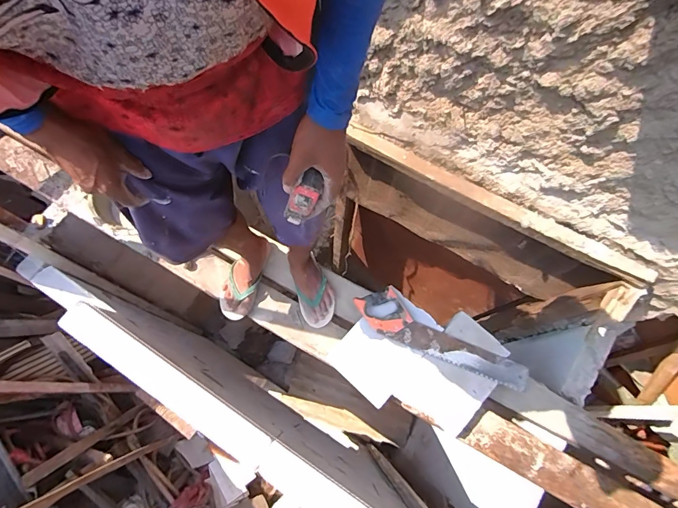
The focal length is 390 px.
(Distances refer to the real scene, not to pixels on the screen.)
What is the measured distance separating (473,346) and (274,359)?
6.364 feet

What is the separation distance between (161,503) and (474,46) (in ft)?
8.873

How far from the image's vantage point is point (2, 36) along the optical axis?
9.58 inches

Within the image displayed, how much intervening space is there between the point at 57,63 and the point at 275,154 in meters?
0.305

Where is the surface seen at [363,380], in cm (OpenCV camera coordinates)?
(6.8, 36.6, 113.6)

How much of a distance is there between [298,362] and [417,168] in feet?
6.805

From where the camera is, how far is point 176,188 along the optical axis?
24.43 inches

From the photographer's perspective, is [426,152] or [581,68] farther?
[426,152]

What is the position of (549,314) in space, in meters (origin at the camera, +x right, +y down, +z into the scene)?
(0.717, 0.206, 1.374)

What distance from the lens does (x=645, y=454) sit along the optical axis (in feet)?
3.679

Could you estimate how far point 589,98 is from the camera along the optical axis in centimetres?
73.2

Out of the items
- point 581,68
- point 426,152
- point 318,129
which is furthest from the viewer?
point 426,152

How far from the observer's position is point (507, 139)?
36.33 inches

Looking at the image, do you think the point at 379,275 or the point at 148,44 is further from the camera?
the point at 379,275

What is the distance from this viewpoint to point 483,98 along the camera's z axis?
865mm

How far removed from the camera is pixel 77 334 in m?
2.390

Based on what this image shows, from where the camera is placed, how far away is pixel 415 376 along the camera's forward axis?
1.112 meters

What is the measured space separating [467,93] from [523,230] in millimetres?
387

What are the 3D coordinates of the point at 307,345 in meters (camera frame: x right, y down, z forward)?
(-0.097, 0.275, 1.178)

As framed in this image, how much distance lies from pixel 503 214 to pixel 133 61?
95.9cm

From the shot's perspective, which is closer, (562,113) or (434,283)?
(562,113)

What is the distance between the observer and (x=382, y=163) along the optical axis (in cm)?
116.6

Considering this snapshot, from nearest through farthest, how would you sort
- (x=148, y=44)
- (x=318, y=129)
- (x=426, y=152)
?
(x=148, y=44) → (x=318, y=129) → (x=426, y=152)
